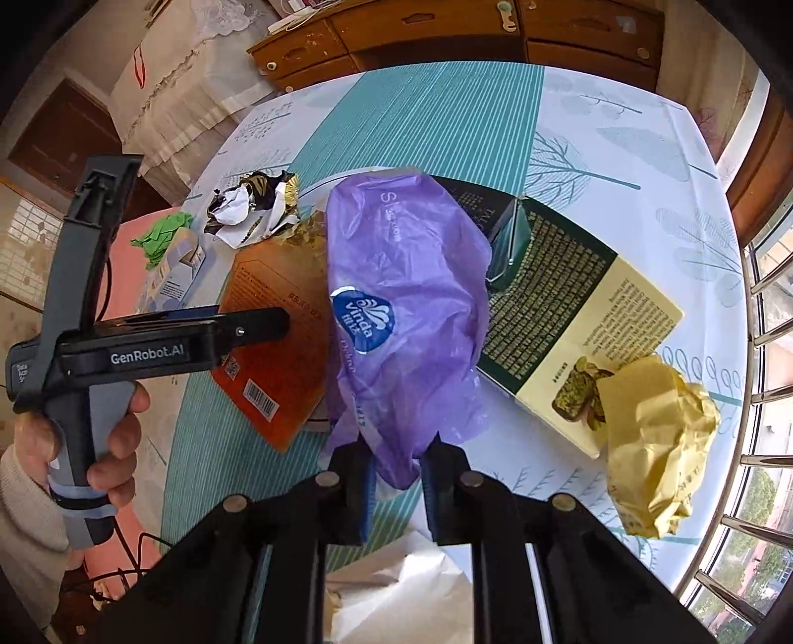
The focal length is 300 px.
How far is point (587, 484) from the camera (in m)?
0.118
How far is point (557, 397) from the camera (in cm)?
10.8
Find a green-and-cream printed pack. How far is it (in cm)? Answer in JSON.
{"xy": [569, 296], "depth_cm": 11.9}
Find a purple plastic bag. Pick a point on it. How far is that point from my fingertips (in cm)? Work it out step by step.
Where the fingertips would meet: at (399, 425), depth: about 12.9 cm
Purple plastic bag: at (401, 307), depth: about 10.3 cm
Ahead = object depth - fingertip depth = 10.3 - 12.9 = -2.6 cm
Right of the fingertips: about 0.0 cm
Down from the fingertips: about -4.8 cm
Straight-line distance = sqrt(ahead^2 + right^2 + down^2) = sqrt((-2.6)^2 + 0.0^2 + (-4.8)^2) = 5.5 cm
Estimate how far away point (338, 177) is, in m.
0.227
